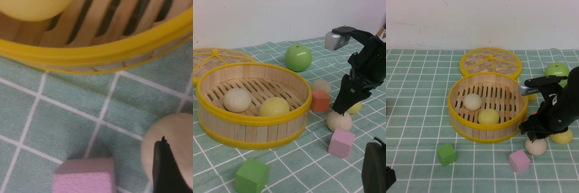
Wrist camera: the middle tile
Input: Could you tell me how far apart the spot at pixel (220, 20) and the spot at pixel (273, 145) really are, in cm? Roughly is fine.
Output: approximately 45 centimetres
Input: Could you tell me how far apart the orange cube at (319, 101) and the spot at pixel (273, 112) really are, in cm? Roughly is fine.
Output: approximately 14 centimetres
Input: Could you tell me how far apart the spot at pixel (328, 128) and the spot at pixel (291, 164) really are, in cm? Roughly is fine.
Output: approximately 13 centimetres
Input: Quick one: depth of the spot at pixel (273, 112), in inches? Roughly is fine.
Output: approximately 17 inches
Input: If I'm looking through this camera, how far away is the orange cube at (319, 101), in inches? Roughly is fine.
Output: approximately 21 inches
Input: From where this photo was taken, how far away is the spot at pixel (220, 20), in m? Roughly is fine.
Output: approximately 0.69 metres
